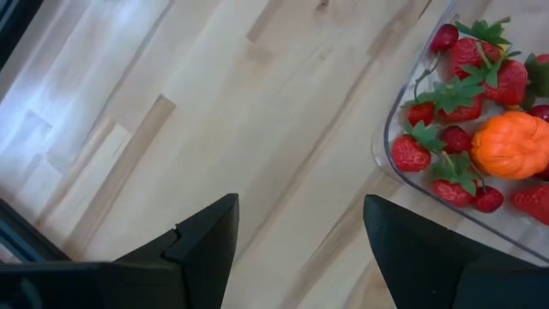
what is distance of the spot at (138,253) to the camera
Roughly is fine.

around 6 cm

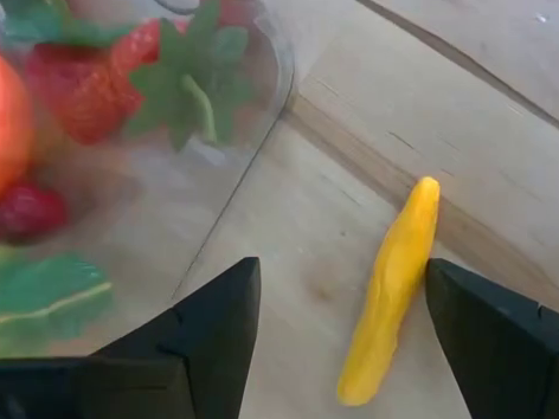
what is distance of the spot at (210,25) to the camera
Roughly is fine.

around 13 cm

